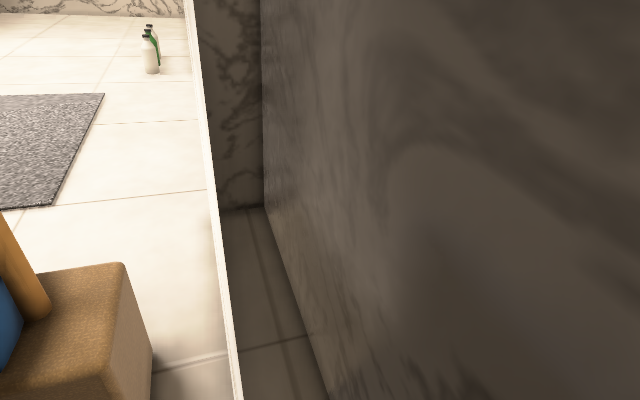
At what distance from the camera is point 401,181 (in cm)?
23.0

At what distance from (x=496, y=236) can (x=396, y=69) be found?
11.9cm

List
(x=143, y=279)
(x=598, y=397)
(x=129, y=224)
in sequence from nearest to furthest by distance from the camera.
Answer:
(x=598, y=397) < (x=143, y=279) < (x=129, y=224)

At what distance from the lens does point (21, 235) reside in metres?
0.680

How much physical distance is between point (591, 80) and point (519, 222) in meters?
0.058

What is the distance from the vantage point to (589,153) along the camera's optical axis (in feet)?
0.381

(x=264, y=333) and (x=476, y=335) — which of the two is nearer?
(x=476, y=335)

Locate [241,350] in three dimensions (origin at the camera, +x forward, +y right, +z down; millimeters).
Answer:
(516, -115, 220)

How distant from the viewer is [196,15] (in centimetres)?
56.5

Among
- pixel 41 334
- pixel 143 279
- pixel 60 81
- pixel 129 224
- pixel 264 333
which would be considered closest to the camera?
pixel 41 334

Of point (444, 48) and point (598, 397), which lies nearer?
point (598, 397)

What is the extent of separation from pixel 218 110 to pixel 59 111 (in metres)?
0.839

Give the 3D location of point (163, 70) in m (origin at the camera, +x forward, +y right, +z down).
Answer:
(1.652, -0.732, -0.606)

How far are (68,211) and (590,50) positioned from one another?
0.893 metres

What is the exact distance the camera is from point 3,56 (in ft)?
5.421

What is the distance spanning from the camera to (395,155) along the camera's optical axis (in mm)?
233

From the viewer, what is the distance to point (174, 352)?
19.93 inches

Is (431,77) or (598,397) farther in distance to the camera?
(431,77)

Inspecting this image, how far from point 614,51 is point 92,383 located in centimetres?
40.5

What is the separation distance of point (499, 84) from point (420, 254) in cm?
11.0

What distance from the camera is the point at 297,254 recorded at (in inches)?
21.52

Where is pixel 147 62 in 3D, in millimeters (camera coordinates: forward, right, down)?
(1554, -759, -605)

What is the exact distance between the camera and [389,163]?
24.2 centimetres
